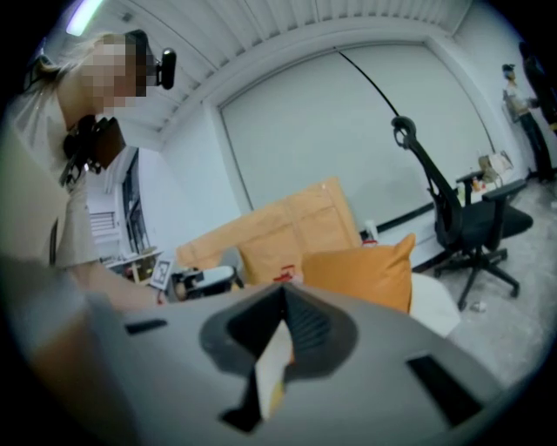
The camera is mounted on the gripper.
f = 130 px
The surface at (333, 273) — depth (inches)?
12
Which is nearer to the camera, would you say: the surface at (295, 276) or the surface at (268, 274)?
surface at (295, 276)
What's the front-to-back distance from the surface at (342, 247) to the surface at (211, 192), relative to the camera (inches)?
16
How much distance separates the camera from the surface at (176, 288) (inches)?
8
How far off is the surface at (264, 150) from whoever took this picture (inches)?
49
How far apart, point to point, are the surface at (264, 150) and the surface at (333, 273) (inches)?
51
